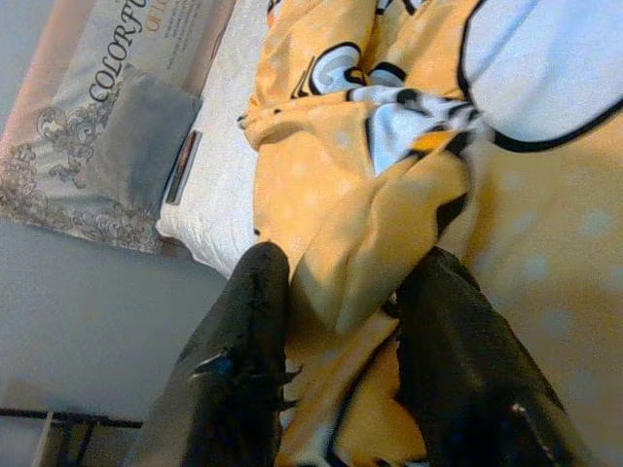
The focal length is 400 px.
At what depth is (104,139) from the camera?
1101mm

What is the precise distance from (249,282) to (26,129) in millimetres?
1317

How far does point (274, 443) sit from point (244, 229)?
49.3cm

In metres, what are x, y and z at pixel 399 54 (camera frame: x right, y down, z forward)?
(0.067, -0.132, 0.289)

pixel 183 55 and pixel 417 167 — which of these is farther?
pixel 183 55

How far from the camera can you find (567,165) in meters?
0.148

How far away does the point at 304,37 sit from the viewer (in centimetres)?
34.7

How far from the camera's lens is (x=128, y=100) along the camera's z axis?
106.2 cm

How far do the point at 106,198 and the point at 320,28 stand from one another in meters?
1.045

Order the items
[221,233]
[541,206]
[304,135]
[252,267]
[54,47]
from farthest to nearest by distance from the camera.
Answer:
[54,47] > [221,233] > [304,135] > [541,206] > [252,267]

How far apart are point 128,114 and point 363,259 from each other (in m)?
1.162

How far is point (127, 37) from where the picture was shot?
1.142m

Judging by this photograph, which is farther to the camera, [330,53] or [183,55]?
[183,55]

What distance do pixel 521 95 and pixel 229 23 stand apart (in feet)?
4.014

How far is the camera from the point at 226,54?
3.450 ft

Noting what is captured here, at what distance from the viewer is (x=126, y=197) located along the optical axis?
1.144 m

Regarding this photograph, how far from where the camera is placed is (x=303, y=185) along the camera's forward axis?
26.1 cm

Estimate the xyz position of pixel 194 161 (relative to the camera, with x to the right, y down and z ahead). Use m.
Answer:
(-0.286, -0.175, 0.966)

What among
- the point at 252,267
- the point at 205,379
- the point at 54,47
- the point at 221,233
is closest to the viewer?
the point at 205,379

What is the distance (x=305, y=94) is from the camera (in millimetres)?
299

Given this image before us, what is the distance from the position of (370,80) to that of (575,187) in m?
0.189

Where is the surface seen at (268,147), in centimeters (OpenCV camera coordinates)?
(-3.2, -6.5, 30.2)

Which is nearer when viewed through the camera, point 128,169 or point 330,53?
point 330,53
